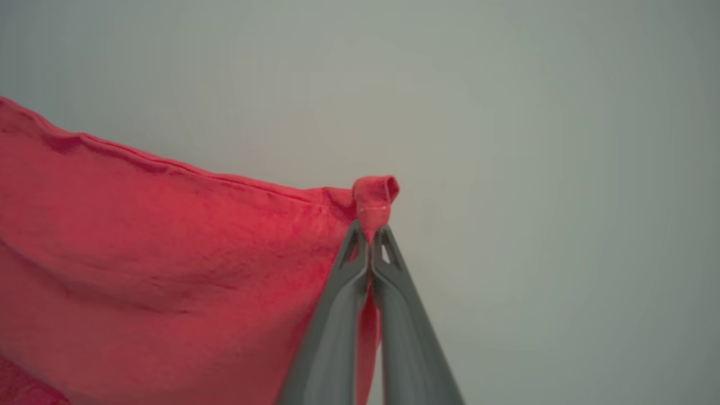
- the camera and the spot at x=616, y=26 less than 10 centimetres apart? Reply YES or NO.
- NO
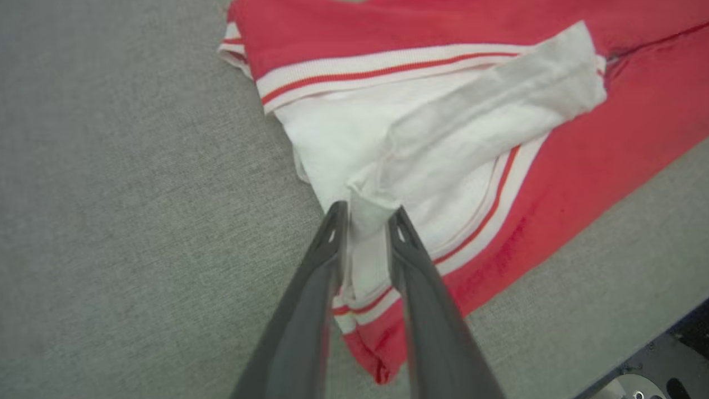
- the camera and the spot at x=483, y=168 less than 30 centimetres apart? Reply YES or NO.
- YES
